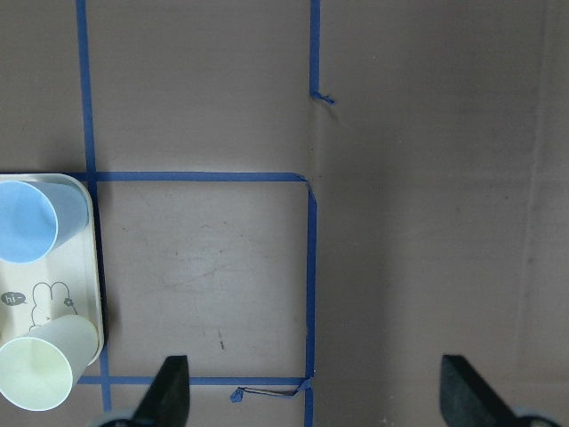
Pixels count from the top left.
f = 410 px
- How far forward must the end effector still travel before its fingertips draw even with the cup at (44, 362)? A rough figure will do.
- 28 centimeters
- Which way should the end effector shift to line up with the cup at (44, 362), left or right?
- Left
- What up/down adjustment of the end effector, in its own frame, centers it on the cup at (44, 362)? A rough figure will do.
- 14 centimeters down
